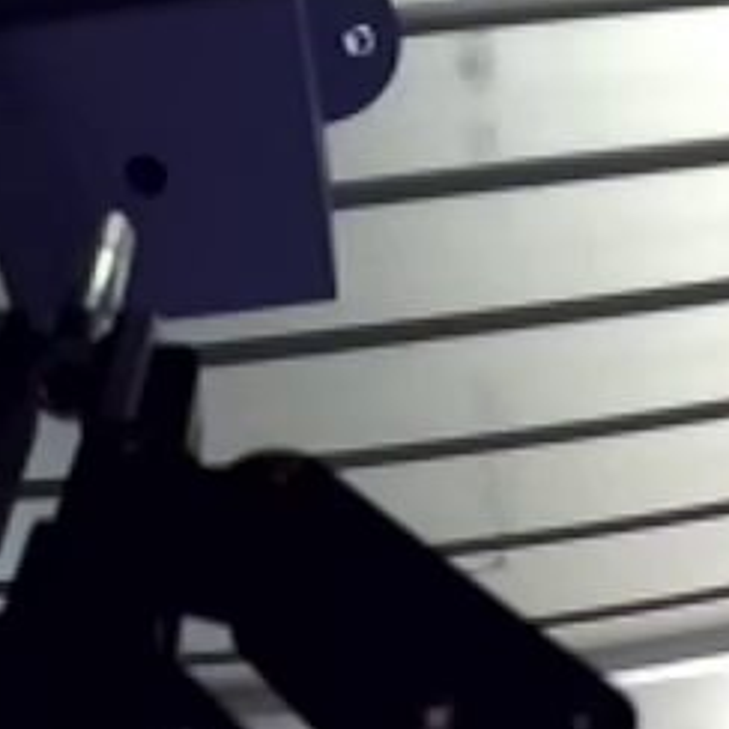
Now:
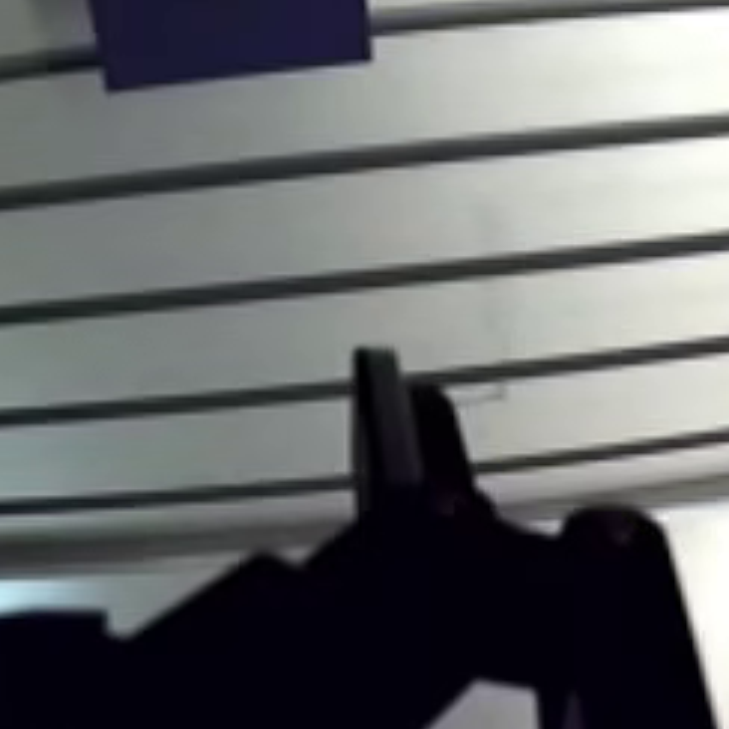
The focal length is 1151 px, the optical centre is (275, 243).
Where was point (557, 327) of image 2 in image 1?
[564, 497]
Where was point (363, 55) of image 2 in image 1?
[326, 289]
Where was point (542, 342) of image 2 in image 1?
[546, 513]
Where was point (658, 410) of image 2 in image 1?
[675, 570]
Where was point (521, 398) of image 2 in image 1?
[522, 565]
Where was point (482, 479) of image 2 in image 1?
hidden
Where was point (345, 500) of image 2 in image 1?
hidden
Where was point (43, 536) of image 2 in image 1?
hidden
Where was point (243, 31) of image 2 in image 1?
[182, 266]
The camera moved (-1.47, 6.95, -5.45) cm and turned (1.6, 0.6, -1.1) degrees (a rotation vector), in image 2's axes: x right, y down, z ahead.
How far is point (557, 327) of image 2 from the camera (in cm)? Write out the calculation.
In image 1: (564, 497)
Lens distortion: too large to triangulate
Depth by eye ≈ 44.0 cm
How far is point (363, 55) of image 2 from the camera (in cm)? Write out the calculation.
In image 1: (326, 289)
Lens distortion: small
With the camera's turn undone = (326, 289) rotated by (-1.6, -0.6, 1.1) degrees = (313, 322)
Disparity in y = 322 - 55 = 267 px
Pixels from centre = 322 - 243 = 79 px
Depth = (focal length * move down - pixels from centre * move ahead) / disparity = (1151 * 6.95 - 79 * (-5.45)) / 267 = (7999.45 - (-430.55)) / 267 = 8430 / 267 = 31.6 cm
